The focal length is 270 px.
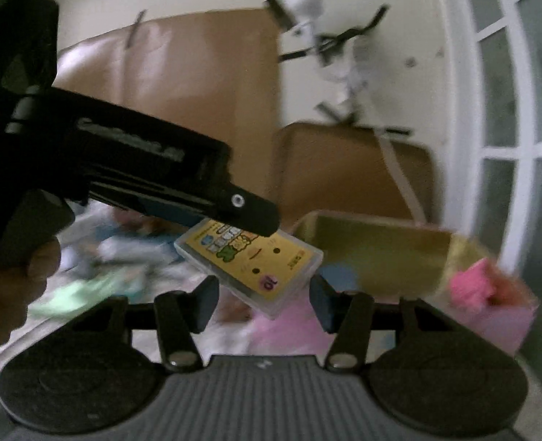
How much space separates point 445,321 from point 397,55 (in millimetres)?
630

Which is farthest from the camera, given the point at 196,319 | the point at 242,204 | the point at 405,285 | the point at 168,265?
the point at 405,285

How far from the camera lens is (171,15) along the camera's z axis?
49.8cm

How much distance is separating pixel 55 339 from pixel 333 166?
541 mm

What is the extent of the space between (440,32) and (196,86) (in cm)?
62.4

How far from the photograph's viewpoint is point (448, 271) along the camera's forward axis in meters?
0.419

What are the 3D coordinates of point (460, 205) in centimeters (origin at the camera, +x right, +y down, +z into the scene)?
(44.3, -3.4, 51.3)

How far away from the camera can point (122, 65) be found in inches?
21.25

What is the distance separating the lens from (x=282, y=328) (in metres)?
0.235

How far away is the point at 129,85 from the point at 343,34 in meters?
0.530

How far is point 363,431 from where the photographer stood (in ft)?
0.120

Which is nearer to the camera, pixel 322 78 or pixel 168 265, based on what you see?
pixel 168 265

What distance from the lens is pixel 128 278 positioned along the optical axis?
317 millimetres

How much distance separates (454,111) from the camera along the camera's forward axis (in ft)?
1.547

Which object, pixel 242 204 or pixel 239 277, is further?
pixel 239 277

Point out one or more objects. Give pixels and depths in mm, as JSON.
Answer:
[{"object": "box", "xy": [379, 244], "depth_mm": 478}, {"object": "light green cloth", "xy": [88, 291], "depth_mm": 285}, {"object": "pack", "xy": [255, 262], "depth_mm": 144}, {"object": "pink toy", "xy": [473, 284], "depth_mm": 276}]

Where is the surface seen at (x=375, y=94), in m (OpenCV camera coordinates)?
(0.232, -0.277, 0.518)

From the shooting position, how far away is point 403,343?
0.199ft
